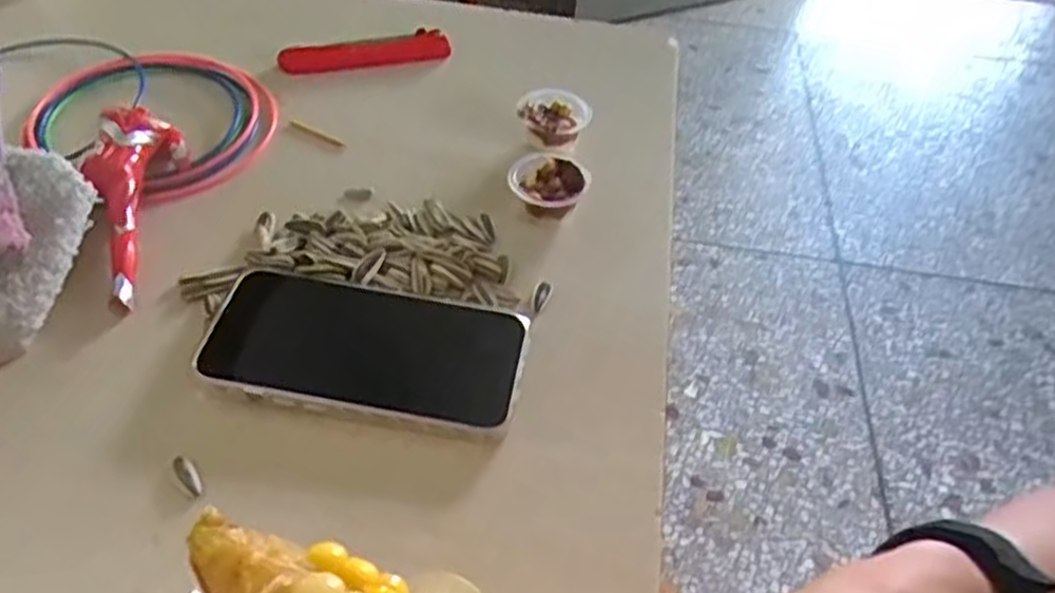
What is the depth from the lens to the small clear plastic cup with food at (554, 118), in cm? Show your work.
Opposite edges: (516, 113), (592, 113)
Real span across the view ≈ 4.6 cm
Apparent span = 592 - 516 = 76 px
Focal length ≈ 820 px
Distance = focal length · real span / apparent span = 820 · 4.6 / 76 = 49.6 cm
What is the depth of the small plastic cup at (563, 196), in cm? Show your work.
Opposite edges: (506, 181), (590, 181)
Real span across the view ≈ 4.7 cm
Apparent span = 590 - 506 = 84 px
Distance = focal length · real span / apparent span = 820 · 4.7 / 84 = 45.9 cm
